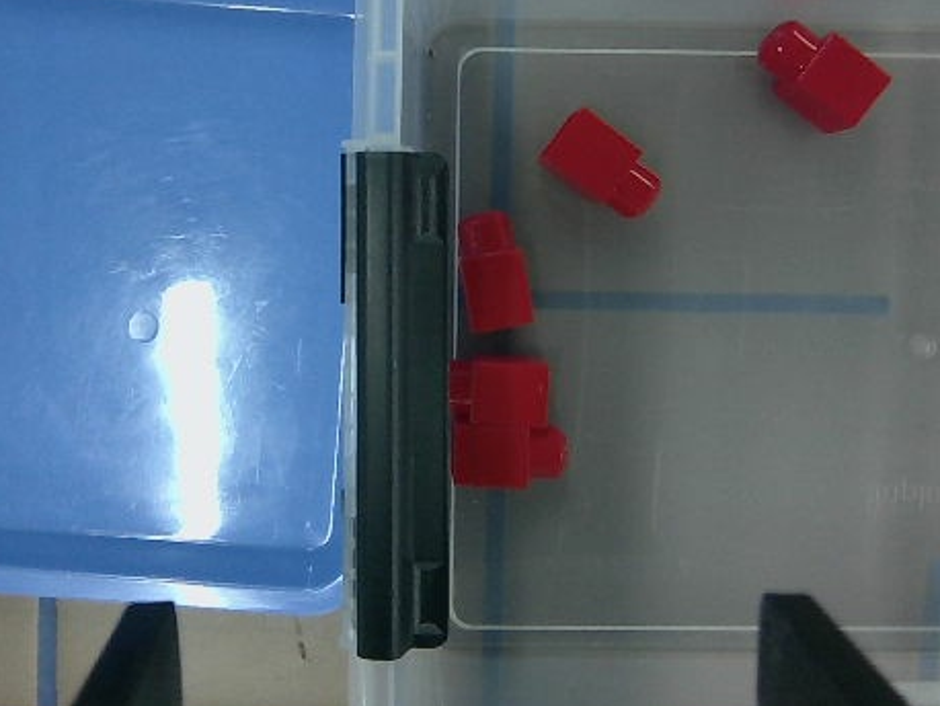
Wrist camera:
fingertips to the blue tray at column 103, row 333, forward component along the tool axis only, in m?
around 0.342 meters

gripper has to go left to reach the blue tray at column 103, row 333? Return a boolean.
true

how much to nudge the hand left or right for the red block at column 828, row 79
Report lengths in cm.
right: 19.9 centimeters

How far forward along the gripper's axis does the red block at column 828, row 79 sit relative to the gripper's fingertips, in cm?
around 32.0 centimeters

